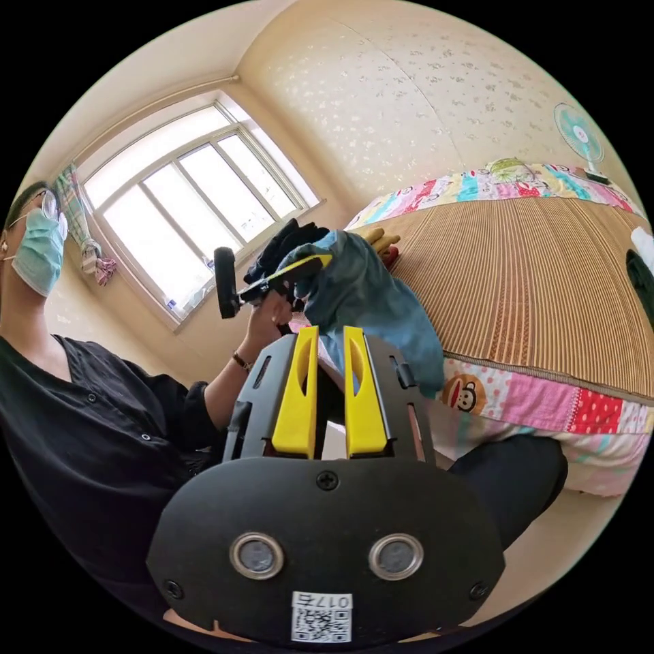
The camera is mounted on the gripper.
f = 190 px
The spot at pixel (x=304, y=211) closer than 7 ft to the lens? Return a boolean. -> true
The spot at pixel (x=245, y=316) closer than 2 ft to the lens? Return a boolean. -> false
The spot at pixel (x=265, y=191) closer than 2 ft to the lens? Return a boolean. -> false
